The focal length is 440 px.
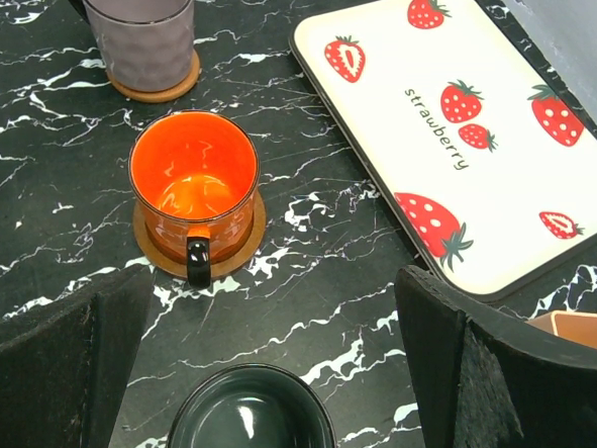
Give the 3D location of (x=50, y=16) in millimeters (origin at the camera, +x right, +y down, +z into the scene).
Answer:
(-257, -214, 445)

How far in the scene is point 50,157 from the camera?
379mm

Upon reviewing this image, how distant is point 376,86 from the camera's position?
1.545ft

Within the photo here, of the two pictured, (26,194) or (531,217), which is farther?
(531,217)

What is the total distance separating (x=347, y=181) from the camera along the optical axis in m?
0.418

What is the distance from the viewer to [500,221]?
1.387 ft

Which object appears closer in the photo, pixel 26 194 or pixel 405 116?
pixel 26 194

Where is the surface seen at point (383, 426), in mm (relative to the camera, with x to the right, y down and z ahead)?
(64, 153, 331)

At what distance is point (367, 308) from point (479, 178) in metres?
0.186

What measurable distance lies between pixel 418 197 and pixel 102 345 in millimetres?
355

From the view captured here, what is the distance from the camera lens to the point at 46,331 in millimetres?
86

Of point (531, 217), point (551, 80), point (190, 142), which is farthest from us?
point (551, 80)

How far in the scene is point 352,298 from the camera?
37.0 cm

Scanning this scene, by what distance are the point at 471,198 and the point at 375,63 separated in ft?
0.602

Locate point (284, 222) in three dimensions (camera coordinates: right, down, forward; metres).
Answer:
(-0.013, -0.001, 0.389)

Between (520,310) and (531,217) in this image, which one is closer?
(520,310)

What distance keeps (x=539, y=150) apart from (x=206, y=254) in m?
0.384

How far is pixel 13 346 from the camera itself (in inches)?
3.03

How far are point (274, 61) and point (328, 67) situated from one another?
0.193 ft

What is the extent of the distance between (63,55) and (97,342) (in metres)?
0.418

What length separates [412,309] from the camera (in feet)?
0.427

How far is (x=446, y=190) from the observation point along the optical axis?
42.8 cm

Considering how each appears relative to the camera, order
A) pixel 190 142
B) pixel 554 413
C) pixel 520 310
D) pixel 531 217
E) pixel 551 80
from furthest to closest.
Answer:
1. pixel 551 80
2. pixel 531 217
3. pixel 520 310
4. pixel 190 142
5. pixel 554 413
